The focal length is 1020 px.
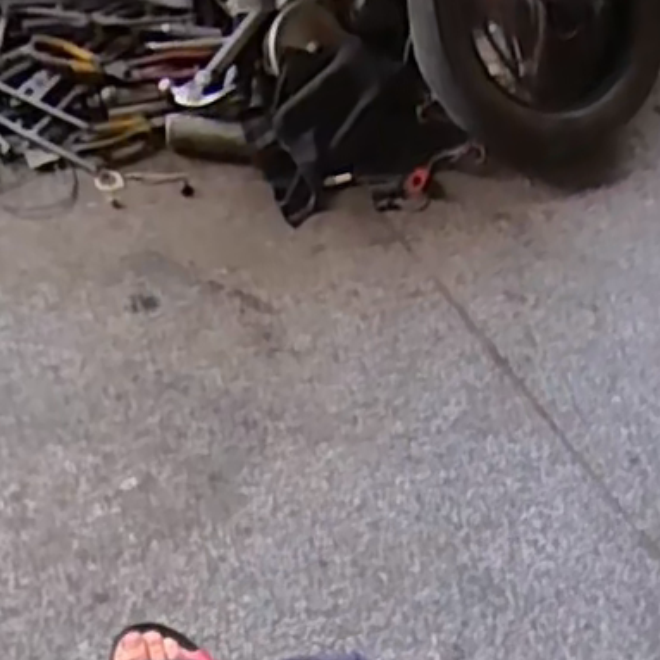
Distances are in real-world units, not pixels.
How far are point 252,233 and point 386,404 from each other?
0.316 metres

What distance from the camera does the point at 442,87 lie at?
4.608 ft

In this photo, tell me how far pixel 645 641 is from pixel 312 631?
346mm

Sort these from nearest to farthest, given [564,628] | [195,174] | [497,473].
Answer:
[564,628] < [497,473] < [195,174]

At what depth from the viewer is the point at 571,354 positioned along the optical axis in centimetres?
125.4

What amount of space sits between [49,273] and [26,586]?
1.413 feet

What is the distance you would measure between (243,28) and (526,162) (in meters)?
0.444

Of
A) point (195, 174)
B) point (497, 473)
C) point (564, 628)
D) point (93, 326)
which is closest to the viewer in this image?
point (564, 628)

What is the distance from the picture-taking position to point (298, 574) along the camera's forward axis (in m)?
1.060

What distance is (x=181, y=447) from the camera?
115.7 cm

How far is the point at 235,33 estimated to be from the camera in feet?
4.910

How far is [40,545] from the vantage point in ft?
3.555

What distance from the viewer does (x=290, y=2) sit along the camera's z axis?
148.0cm

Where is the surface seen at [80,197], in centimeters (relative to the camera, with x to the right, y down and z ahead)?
(-32.9, -17.4, 140.9)

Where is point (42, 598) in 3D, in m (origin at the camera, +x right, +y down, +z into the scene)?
(-0.289, 0.272, 1.046)

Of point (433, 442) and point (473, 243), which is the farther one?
point (473, 243)

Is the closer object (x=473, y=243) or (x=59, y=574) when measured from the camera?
(x=59, y=574)

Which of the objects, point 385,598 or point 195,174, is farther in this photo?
point 195,174

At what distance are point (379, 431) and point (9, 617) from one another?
1.435ft

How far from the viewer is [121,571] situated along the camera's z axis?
1.064 m

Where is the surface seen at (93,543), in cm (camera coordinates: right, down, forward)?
(-24.6, 22.5, 108.6)

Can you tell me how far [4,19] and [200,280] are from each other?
54.5 centimetres

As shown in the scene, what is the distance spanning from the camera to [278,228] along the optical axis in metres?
1.375
